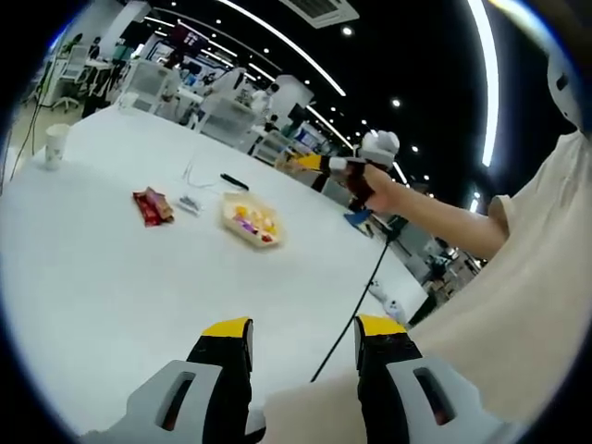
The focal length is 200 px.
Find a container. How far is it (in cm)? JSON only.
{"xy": [249, 220], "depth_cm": 51.8}
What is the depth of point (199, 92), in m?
3.931
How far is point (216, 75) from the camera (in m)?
4.060
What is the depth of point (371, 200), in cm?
37.3
